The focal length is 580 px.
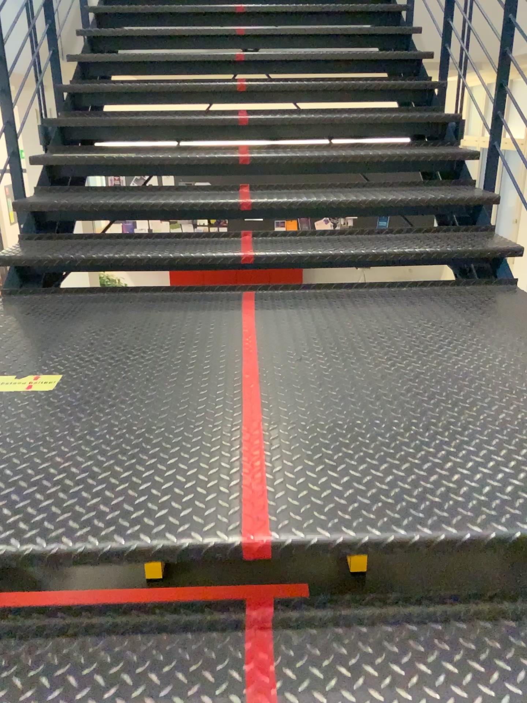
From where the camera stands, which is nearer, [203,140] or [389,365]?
[389,365]

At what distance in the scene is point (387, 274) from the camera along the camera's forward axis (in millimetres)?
2465

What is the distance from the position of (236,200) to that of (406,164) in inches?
34.8

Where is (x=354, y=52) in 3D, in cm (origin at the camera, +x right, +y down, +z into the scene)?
(58, -186, 372)

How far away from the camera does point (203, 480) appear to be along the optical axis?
3.78ft

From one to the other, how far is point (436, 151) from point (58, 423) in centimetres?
241

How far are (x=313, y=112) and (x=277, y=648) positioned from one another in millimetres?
2954

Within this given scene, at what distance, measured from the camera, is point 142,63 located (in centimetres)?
359

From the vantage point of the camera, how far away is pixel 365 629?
1.03 m

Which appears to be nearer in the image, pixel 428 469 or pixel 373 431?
pixel 428 469

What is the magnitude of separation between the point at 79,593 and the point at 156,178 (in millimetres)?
2224

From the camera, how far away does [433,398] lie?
1.47 meters

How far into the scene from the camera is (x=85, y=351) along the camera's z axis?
1805 millimetres

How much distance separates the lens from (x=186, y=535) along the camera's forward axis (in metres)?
1.02

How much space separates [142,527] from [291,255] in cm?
167

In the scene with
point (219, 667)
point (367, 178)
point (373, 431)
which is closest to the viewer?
point (219, 667)

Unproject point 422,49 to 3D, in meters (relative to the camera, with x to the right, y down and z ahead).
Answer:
(0.99, -1.81, 3.60)

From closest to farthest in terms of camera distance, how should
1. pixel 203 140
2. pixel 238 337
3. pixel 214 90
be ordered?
pixel 238 337 → pixel 203 140 → pixel 214 90

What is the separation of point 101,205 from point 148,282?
0.53m

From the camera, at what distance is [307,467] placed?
119 cm

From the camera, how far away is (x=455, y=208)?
281 centimetres

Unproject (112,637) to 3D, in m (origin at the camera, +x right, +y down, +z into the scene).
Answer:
(-0.26, 0.51, 1.02)
